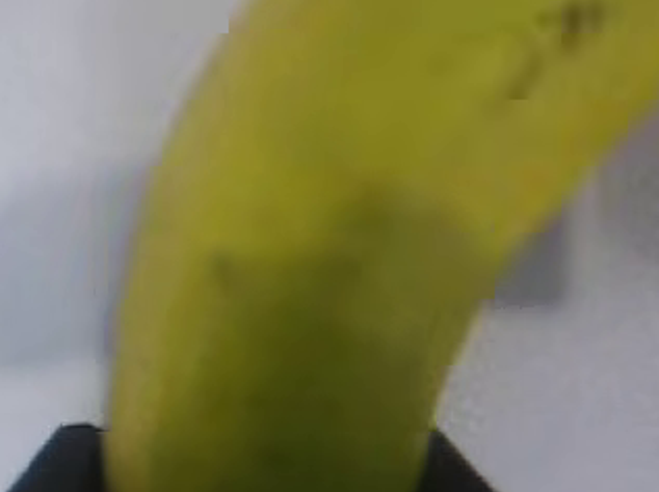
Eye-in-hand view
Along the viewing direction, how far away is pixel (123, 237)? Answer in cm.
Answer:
12.5 centimetres
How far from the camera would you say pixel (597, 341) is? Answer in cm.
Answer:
13.4 centimetres
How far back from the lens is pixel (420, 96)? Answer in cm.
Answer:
8.8 centimetres
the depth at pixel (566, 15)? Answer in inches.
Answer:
3.6 inches
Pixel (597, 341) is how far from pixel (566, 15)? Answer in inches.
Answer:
2.1 inches
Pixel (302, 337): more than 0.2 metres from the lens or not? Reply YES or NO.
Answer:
NO
